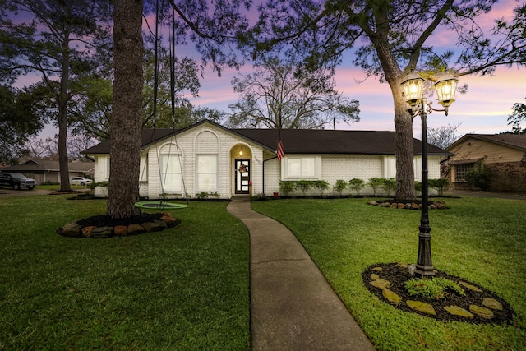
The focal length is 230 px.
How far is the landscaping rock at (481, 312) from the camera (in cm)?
257.0
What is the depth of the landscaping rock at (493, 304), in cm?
270.3
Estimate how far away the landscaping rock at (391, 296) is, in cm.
289.1
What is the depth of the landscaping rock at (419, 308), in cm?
268.0
